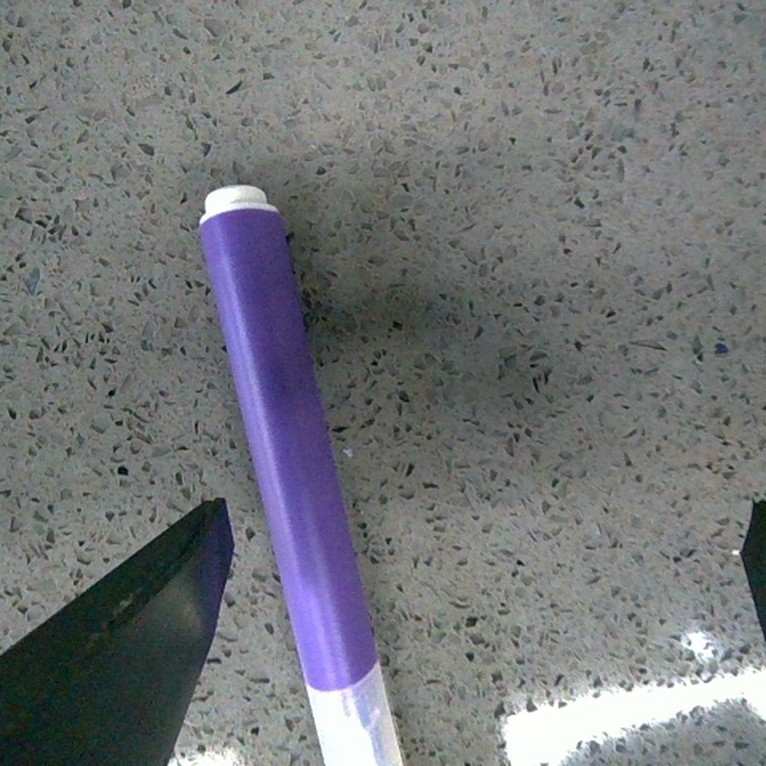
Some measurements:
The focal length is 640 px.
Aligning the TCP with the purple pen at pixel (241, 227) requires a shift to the left.
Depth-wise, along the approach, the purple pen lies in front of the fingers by 1.6 in.
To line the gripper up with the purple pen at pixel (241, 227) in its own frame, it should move 1.7 in to the left and 1.5 in up.
